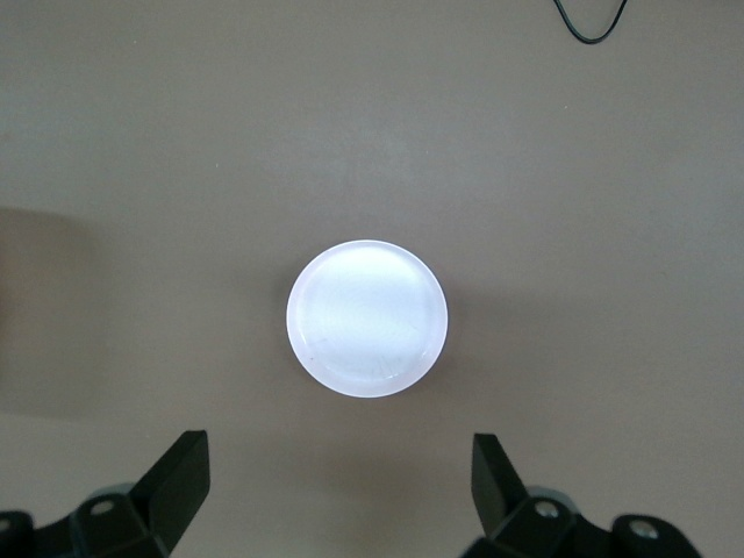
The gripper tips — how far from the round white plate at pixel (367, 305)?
364 millimeters, roughly.
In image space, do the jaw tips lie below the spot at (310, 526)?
No.
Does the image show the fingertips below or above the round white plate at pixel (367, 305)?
In the image, the fingertips are below the round white plate at pixel (367, 305).
